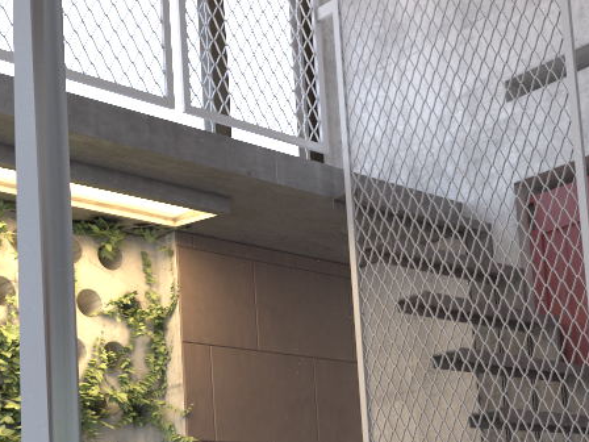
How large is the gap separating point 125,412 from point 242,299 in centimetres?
89

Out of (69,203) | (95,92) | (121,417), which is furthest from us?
(95,92)

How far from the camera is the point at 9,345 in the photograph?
542 centimetres

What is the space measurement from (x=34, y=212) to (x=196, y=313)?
4198 mm

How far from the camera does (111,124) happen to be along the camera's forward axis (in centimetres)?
499

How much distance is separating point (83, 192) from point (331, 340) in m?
1.77

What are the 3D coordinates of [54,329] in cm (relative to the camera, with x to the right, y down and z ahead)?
(-37, 17, 184)

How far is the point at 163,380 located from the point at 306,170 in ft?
4.33

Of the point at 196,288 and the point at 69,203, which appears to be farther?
the point at 196,288

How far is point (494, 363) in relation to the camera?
198 inches

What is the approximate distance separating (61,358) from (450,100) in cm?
499

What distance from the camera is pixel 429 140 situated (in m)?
6.66

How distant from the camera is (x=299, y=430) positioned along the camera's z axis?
6239mm

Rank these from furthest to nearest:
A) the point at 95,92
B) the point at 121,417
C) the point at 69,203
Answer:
the point at 95,92 → the point at 121,417 → the point at 69,203

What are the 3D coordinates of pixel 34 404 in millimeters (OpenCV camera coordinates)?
(-391, 277, 1771)

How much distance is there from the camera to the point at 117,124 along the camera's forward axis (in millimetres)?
5010

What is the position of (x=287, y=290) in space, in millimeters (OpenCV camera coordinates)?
(-42, 380, 6469)

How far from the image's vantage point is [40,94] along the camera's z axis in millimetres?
1939

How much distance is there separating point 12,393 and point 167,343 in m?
0.87

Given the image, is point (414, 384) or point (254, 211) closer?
point (254, 211)

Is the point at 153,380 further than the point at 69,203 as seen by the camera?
Yes

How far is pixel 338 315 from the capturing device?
6.67 m

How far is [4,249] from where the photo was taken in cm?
564
